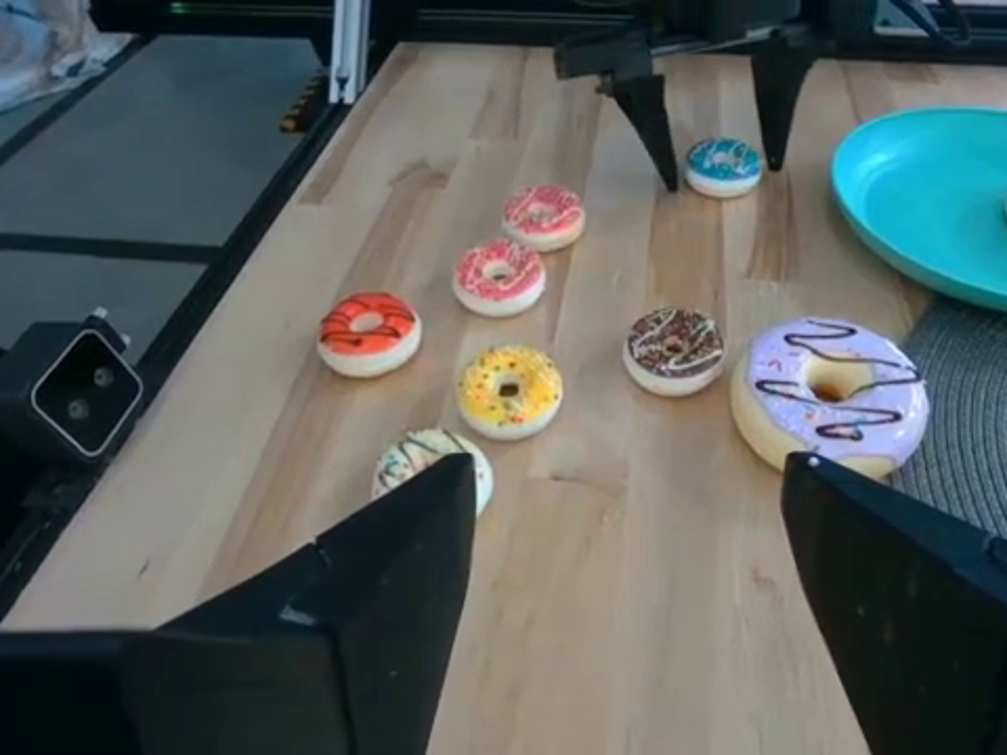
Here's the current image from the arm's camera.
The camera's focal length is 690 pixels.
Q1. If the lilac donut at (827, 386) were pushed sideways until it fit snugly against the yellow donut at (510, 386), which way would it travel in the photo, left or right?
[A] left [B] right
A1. A

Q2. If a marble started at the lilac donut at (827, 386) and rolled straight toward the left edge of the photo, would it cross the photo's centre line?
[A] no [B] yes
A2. B

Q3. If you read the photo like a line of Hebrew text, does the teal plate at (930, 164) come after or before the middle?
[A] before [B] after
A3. A

